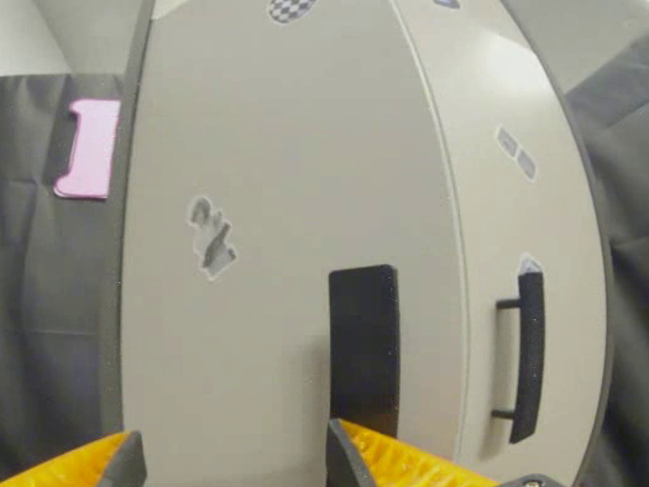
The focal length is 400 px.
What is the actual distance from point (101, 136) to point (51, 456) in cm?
91.3

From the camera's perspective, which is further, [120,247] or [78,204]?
[78,204]

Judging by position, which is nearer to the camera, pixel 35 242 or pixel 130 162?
pixel 130 162

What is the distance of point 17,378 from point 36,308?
192 mm

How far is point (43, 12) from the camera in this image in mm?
1681

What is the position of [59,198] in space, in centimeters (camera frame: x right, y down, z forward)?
(-62.1, -12.2, 77.8)

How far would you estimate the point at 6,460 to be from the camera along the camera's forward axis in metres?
0.55

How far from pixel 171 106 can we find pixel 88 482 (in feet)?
1.16

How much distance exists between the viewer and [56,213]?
0.76 meters

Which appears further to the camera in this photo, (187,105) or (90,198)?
(90,198)

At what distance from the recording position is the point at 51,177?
786 mm

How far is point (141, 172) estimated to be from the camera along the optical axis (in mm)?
336

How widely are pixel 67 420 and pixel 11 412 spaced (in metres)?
0.14

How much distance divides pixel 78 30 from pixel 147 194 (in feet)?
8.93

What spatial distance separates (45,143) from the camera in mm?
808

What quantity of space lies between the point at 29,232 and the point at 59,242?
8.8 centimetres

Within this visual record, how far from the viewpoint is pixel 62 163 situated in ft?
2.66

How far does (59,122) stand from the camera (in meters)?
0.85

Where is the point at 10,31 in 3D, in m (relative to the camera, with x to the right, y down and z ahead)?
(-1.634, -1.370, 1.354)

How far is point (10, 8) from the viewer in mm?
1292

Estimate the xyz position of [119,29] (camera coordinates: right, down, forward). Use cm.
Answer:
(-129.0, -167.8, 203.8)
